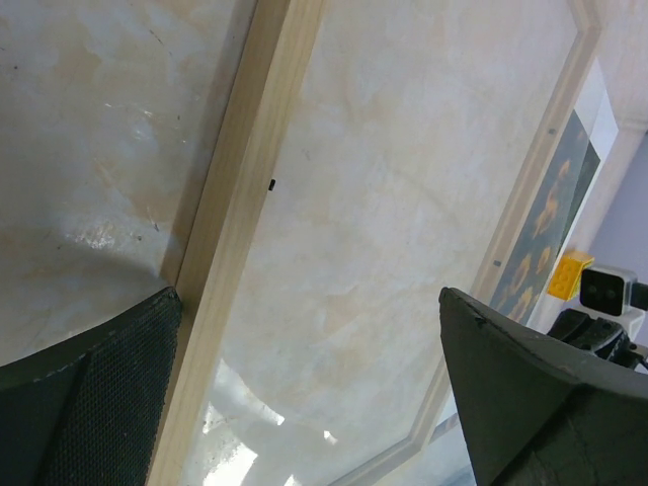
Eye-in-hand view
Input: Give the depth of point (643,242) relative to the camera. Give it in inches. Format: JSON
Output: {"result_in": 34.1}
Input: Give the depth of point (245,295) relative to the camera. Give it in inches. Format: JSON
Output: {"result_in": 7.3}
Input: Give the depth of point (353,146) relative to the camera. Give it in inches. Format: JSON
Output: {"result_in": 7.9}
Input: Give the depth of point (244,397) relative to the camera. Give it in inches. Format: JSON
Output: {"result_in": 8.3}
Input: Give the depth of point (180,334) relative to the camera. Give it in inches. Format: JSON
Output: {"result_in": 6.2}
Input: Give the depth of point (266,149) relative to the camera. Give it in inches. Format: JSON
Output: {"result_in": 6.0}
